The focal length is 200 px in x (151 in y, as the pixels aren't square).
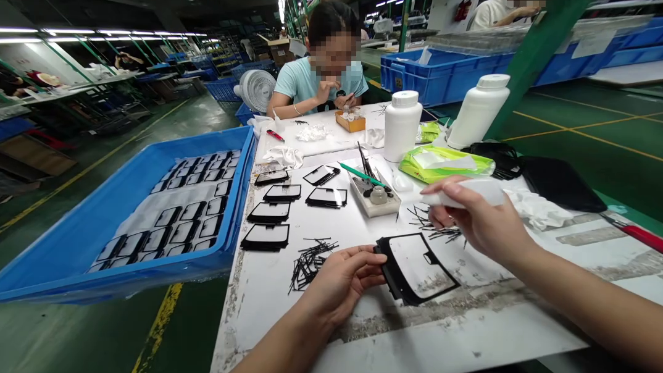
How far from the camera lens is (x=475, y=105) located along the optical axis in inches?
14.41

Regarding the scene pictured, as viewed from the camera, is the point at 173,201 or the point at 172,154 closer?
the point at 173,201

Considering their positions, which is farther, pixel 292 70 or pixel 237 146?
pixel 237 146

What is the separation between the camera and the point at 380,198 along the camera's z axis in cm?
33.5

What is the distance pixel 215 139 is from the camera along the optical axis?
84.5 cm

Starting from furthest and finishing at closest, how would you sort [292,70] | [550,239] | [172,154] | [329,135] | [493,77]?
[172,154]
[292,70]
[329,135]
[493,77]
[550,239]

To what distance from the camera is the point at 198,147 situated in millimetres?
867

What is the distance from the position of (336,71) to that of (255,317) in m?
1.098

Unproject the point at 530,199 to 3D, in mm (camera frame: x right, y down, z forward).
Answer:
(322, 27, 315)

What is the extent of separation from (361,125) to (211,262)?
1.961 feet

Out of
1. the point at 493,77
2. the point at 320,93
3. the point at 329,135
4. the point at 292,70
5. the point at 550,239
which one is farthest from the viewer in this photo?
the point at 292,70

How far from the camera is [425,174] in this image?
0.377 metres

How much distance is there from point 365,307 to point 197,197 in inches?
25.53

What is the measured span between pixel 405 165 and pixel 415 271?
0.255 meters

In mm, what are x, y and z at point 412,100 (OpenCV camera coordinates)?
(145, -204, 335)

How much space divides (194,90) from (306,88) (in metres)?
5.032

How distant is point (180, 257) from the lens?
0.378 m

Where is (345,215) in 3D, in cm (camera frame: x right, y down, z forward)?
(2.7, 7.1, 37.1)

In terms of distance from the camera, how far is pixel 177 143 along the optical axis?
82.8 centimetres

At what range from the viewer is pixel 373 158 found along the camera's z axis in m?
0.495

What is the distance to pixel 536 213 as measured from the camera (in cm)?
29.2

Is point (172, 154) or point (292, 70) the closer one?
point (292, 70)

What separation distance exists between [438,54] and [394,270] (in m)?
1.147
